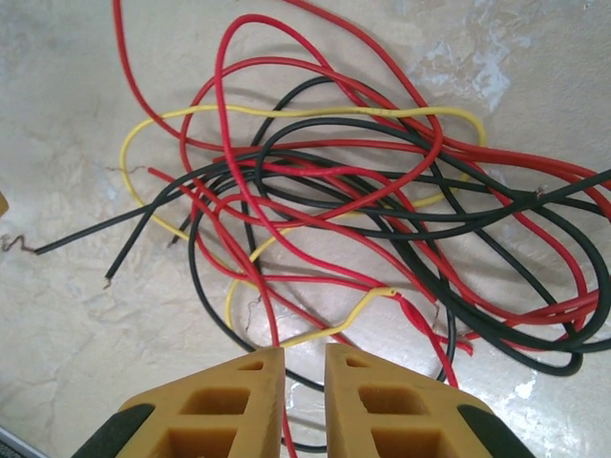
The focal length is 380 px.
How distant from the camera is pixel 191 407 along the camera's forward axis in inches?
2.66

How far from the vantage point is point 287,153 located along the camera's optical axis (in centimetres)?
17.7

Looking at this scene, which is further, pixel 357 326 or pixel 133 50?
pixel 133 50

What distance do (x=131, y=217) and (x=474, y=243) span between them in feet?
0.62

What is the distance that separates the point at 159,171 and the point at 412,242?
0.15 m

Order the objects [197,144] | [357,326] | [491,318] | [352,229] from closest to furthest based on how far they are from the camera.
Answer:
1. [491,318]
2. [352,229]
3. [357,326]
4. [197,144]

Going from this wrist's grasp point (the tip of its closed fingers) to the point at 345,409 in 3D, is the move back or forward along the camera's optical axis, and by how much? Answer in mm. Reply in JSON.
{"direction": "back", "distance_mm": 31}

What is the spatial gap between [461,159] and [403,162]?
27 millimetres

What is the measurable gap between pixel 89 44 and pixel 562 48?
0.845 feet

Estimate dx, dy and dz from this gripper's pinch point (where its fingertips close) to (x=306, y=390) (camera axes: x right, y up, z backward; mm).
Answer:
(1, -53, -105)

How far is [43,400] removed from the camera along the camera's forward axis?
28.3cm

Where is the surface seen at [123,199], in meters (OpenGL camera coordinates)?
(-0.113, 0.017, -0.236)

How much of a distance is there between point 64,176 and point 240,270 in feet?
0.49

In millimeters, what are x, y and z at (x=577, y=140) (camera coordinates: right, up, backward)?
(107, 34, -146)

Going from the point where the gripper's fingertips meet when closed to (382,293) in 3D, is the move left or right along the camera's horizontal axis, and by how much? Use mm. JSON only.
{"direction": "right", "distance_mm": 37}

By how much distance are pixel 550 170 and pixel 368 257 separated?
82mm

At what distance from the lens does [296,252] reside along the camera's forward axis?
17.0 cm

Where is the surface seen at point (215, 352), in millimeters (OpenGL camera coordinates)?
(-51, -74, -219)

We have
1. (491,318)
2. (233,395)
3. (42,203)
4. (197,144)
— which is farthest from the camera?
(42,203)

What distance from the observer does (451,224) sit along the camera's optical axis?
165mm

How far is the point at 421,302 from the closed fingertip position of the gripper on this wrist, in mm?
96

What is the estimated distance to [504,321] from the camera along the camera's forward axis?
15.4 centimetres

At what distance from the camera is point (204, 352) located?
222 millimetres

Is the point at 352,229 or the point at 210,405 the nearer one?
the point at 210,405

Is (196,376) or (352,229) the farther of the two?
(352,229)

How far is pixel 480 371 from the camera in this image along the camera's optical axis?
0.545ft

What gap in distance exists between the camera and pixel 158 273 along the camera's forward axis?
0.23m
